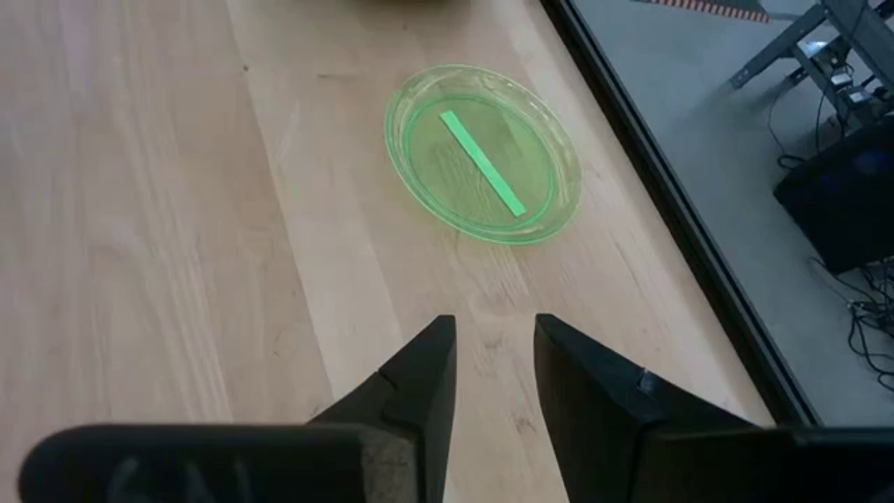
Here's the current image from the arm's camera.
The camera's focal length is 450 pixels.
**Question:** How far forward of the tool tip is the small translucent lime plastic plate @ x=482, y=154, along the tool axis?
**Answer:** The remaining forward travel before the fingers are even with the small translucent lime plastic plate @ x=482, y=154 is 25.1 cm.

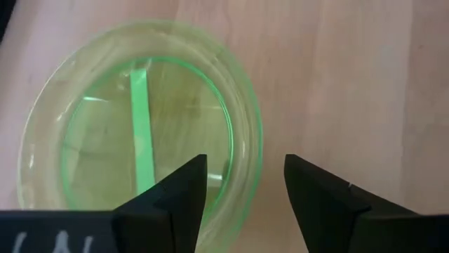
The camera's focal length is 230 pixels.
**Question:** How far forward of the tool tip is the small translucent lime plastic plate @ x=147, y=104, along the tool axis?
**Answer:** The remaining forward travel before the fingers are even with the small translucent lime plastic plate @ x=147, y=104 is 4.7 cm.

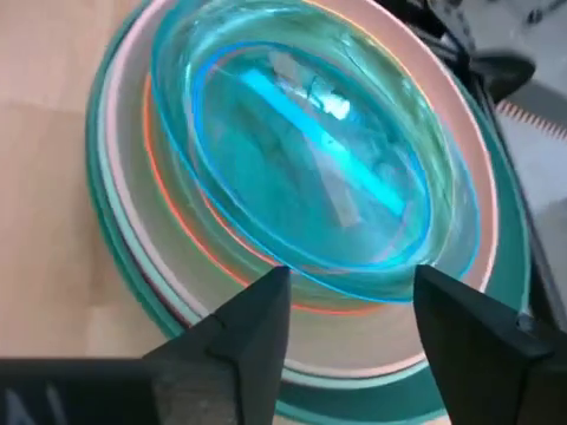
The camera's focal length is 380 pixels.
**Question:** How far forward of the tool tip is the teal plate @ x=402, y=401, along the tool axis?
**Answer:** The remaining forward travel before the fingers are even with the teal plate @ x=402, y=401 is 2.4 cm.

